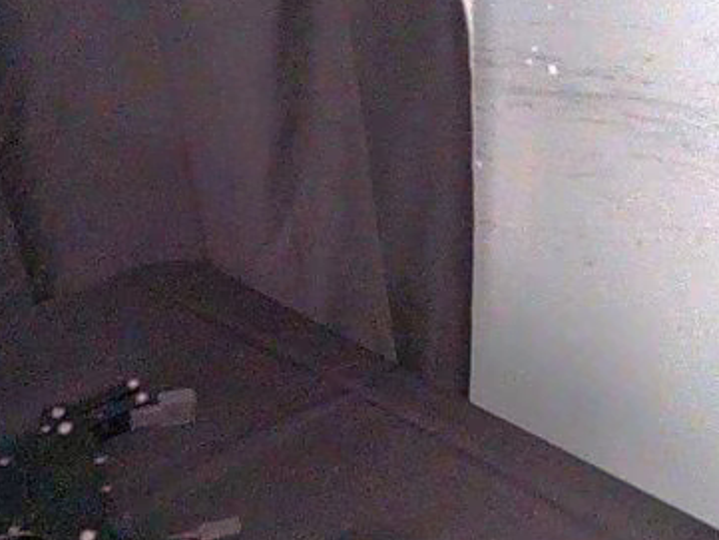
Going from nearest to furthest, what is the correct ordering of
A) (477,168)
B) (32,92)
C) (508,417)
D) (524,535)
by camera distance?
(524,535) < (32,92) < (477,168) < (508,417)

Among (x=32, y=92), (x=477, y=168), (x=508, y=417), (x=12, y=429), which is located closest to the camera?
(x=12, y=429)

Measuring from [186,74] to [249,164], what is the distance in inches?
4.74

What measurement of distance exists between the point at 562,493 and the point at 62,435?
31.1 cm

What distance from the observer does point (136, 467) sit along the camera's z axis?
543 mm

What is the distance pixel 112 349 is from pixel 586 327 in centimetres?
49.9

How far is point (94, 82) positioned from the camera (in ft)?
2.406

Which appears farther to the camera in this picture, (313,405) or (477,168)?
(477,168)

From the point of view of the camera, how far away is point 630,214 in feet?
2.589

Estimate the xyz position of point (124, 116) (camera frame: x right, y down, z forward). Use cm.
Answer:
(-23.4, -15.3, 76.3)

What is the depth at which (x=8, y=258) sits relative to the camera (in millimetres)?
745

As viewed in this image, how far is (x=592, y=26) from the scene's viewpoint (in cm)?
75.4

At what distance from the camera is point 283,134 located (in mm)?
843

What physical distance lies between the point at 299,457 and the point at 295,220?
39.0 centimetres

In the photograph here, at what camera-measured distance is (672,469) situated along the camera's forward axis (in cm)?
85.2

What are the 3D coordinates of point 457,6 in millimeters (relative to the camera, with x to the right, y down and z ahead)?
(97, -268, 813)

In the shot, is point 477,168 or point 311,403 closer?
point 311,403

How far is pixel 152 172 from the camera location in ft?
2.639

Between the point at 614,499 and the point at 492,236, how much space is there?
17.99 inches

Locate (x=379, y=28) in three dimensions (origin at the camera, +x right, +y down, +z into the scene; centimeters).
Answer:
(1.9, -25.0, 82.1)

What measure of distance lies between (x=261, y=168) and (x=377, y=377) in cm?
31.9

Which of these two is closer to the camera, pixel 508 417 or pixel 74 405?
pixel 74 405

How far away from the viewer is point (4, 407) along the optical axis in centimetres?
61.6
